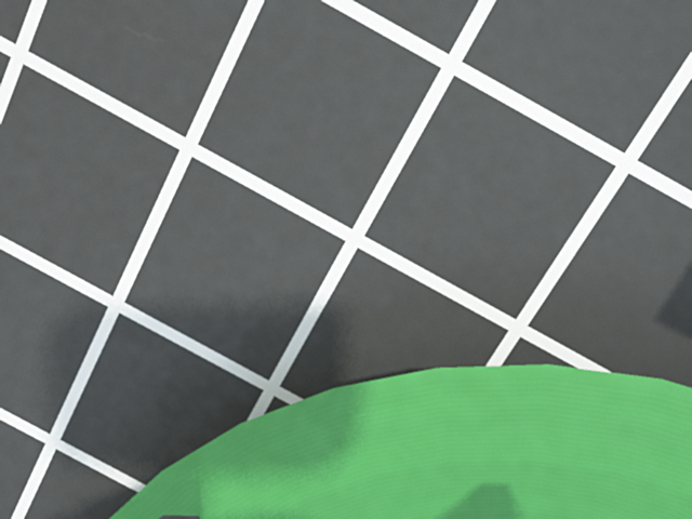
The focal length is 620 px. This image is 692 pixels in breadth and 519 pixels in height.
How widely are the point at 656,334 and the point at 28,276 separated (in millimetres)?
157

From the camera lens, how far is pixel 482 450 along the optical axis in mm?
144

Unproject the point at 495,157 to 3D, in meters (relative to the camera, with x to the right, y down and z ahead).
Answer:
(0.034, -0.023, 0.142)

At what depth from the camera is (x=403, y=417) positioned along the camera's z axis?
0.458ft

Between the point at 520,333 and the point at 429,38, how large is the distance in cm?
7.3

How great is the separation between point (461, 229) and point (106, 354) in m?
0.097

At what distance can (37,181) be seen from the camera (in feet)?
0.503

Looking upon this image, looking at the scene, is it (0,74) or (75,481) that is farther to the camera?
(75,481)

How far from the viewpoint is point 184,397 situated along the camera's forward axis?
0.535 feet

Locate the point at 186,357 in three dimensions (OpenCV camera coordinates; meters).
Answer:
(-0.041, 0.025, 0.160)

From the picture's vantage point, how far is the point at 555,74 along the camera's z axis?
13.7 centimetres

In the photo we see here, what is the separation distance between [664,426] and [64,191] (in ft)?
0.492

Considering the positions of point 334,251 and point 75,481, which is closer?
point 334,251

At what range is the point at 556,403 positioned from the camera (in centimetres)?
13.5

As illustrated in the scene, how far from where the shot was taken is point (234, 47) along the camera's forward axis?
0.142 meters

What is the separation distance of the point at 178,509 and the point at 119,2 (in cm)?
12.1

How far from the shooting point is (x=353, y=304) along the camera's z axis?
0.502 feet

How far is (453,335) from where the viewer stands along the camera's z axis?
0.500ft

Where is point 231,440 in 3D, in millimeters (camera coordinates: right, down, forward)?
(-26, 42, 142)

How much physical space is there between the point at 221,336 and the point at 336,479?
0.149 ft
